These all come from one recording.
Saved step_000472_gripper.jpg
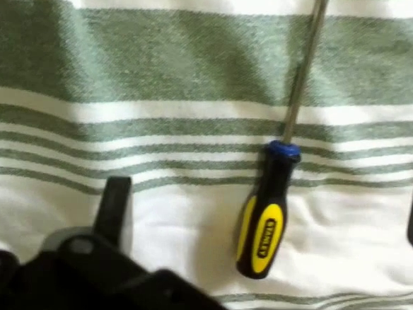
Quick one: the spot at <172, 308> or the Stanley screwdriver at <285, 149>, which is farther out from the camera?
The Stanley screwdriver at <285, 149>

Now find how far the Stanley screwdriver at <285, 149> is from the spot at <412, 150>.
9.1 centimeters

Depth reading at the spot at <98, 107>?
30.5 centimeters

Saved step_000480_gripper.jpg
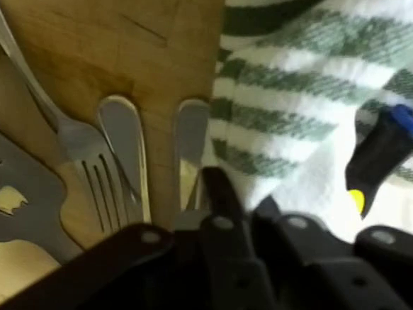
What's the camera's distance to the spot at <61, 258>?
33.7 centimeters

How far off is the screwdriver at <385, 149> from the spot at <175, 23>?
10.5 centimeters

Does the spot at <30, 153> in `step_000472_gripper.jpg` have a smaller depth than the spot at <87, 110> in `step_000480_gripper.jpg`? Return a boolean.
False

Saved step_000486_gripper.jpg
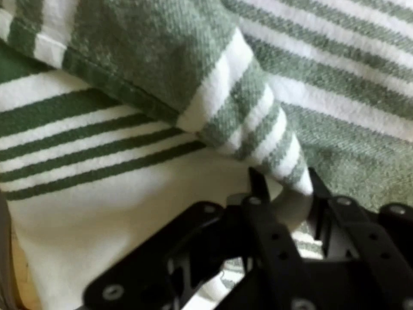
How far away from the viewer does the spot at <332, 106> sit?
16.2 centimeters

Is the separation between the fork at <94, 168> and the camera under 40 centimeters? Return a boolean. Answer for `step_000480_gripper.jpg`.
True

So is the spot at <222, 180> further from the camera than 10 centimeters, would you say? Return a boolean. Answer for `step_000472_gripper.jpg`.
True

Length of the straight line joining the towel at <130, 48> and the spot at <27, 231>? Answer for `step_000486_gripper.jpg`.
12.4 centimeters

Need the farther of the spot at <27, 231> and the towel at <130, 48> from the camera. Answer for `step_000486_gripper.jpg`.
The spot at <27, 231>

